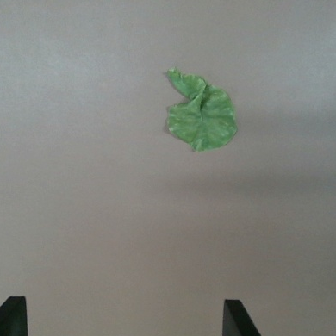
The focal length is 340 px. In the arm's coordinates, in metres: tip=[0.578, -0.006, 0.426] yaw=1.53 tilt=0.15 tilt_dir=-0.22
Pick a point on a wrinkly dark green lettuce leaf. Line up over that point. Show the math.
Wrinkly dark green lettuce leaf: at (203, 114)
Spot straight below the gripper: (147, 166)
Gap right in the picture ≈ 0.093 m
Gap up in the picture ≈ 0.088 m
Picture right, in the arm's axes = (cos(yaw), sin(yaw)) = (cos(1.53), sin(1.53)) = (0.041, 0.999)
Picture up, in the arm's axes = (-sin(yaw), cos(yaw)) = (-0.999, 0.041)
Move = gap right · picture right + gap up · picture up = 0.093 · (0.041, 0.999) + 0.088 · (-0.999, 0.041) = (-0.084, 0.097) m
Goal = tip + move = (0.578, -0.006) + (-0.084, 0.097) = (0.494, 0.091) m
Length of the move = √((-0.084)² + 0.097²) = 0.128 m
Lined up before moving (within 0.02 m)? 0.128 ≥ 0.02, so no
